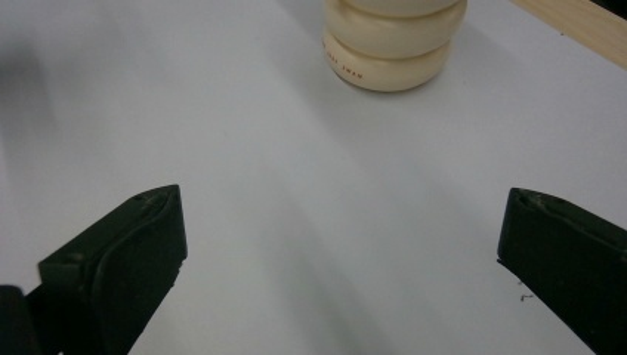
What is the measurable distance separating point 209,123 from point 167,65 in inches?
3.29

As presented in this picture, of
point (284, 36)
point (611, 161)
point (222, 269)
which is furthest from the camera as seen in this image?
point (284, 36)

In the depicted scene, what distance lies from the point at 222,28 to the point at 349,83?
14.2 centimetres

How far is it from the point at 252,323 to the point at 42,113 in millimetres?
249

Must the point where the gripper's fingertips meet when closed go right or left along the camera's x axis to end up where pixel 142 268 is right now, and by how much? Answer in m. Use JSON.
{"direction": "left", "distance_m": 0.044}

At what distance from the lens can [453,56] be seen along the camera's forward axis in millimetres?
273

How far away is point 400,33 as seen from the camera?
204mm

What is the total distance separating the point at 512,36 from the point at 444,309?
0.808ft

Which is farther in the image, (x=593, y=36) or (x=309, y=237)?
(x=593, y=36)

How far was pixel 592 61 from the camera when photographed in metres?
0.260

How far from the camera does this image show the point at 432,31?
0.207 metres

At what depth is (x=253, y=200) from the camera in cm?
21.7

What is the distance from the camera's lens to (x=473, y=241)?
0.641 ft

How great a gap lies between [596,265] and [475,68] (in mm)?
241

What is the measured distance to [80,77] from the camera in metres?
0.284

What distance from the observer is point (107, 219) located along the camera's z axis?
0.220ft

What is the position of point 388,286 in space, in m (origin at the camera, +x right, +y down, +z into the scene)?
(0.043, 0.063, 0.185)

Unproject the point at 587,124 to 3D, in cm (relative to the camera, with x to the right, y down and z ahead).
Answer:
(19.9, -3.8, 23.1)

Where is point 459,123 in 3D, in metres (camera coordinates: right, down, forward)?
(0.109, -0.040, 0.239)

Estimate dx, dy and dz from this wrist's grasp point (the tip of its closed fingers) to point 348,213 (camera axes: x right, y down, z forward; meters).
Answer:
(0.014, 0.017, 0.096)

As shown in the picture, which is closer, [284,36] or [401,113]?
[401,113]

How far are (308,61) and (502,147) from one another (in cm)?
16.8

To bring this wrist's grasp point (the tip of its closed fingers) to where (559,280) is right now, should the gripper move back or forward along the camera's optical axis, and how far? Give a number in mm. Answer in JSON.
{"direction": "back", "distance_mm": 41}

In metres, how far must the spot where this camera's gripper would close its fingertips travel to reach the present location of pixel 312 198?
0.103

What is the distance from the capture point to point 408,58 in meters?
0.225

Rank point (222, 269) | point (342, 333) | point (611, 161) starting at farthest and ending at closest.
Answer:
point (611, 161) → point (222, 269) → point (342, 333)

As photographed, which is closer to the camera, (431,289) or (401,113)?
(431,289)
